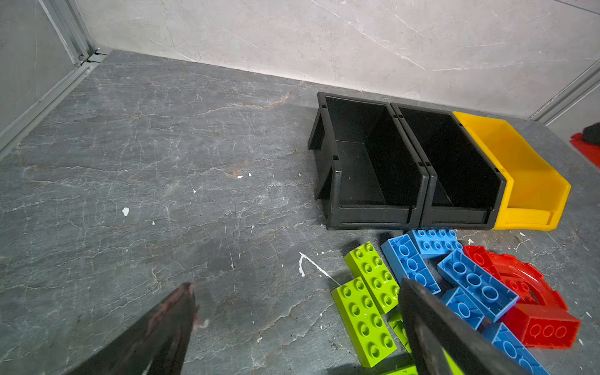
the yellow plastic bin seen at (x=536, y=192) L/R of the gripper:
Right
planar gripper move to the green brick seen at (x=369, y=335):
Right 66 millimetres, down 118 millimetres
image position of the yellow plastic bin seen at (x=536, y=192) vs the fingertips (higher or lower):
Higher
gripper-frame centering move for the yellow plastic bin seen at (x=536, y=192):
Right 379 millimetres, down 78 millimetres
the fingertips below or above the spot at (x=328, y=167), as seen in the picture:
Below
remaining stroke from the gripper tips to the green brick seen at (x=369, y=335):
50 millimetres
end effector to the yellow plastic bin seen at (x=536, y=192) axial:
222 millimetres
